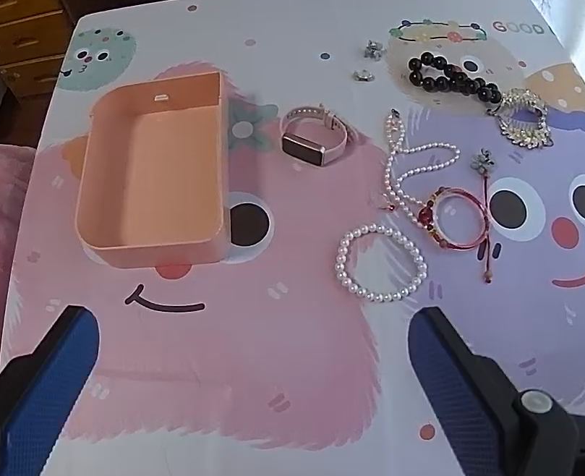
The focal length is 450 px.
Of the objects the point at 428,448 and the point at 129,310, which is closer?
the point at 428,448

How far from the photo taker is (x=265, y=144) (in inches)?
17.05

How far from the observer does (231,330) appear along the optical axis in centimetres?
35.9

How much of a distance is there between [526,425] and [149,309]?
33.9cm

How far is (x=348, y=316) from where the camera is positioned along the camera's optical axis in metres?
0.362

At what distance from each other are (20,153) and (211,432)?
619mm

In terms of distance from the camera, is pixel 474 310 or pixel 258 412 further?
pixel 474 310

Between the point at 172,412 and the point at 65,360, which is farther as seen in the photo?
the point at 172,412

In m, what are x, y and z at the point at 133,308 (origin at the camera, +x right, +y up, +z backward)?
(-0.137, -0.064, -0.367)

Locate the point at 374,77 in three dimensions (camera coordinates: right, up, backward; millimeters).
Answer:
(94, 176, -467)

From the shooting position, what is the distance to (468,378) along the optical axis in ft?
0.292

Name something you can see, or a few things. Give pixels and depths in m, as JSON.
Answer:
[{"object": "pink-strapped watch", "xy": [315, 141], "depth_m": 0.433}, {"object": "open peach plastic box", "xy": [151, 176], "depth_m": 0.419}]

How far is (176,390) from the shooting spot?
1.111 ft

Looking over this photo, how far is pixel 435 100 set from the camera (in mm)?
453

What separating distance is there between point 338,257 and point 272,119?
16.5cm

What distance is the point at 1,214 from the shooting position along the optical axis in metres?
0.598

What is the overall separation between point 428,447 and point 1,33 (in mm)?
1396

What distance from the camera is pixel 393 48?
48.8 centimetres
